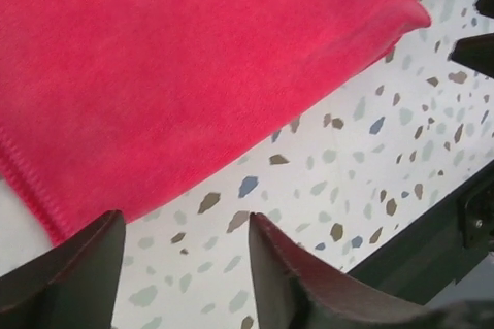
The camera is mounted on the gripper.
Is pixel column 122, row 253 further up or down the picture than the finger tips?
down

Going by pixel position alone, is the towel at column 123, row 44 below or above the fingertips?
above

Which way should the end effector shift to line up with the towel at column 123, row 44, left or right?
left

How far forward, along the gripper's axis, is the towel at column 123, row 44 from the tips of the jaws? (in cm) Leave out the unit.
10

